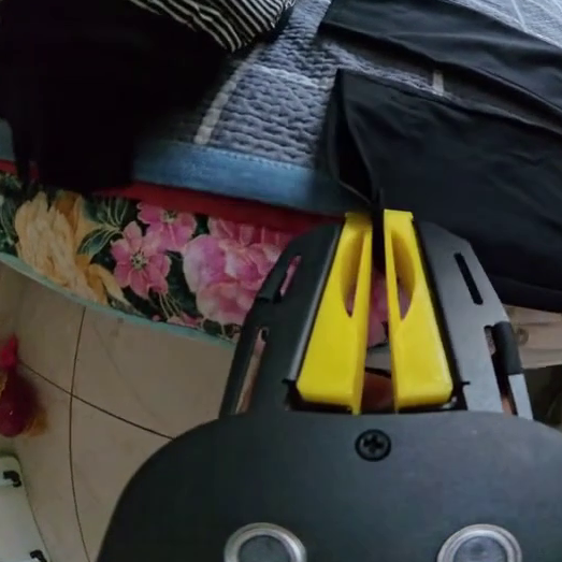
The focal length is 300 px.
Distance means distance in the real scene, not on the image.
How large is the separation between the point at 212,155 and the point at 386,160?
0.437 ft

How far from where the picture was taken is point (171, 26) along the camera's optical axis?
0.484 ft

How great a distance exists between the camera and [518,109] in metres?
0.214

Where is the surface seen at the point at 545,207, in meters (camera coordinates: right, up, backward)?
(0.227, 0.055, -0.188)

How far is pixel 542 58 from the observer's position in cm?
23.2

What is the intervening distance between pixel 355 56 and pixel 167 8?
0.182 meters

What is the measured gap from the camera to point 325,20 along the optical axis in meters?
0.229

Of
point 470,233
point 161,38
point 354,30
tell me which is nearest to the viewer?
point 161,38

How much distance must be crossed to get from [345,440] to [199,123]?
232mm

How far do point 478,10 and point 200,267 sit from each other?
1.718ft

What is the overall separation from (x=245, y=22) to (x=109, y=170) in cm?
14.3

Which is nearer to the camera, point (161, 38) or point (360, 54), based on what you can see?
point (161, 38)

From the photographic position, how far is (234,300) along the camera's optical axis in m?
0.213

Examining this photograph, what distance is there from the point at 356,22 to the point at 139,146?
0.261 metres

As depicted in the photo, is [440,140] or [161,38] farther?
[440,140]

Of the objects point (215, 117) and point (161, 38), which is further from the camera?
point (215, 117)

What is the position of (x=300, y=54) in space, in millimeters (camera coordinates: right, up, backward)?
(5, 214, -239)

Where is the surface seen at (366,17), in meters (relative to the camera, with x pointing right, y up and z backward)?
(0.078, 0.296, -0.248)

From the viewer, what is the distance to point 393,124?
207 millimetres

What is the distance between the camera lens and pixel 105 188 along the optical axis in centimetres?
21.1

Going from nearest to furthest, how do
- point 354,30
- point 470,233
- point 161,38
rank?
point 161,38
point 470,233
point 354,30

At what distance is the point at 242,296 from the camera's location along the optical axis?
0.692 ft

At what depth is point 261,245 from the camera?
20.6 cm
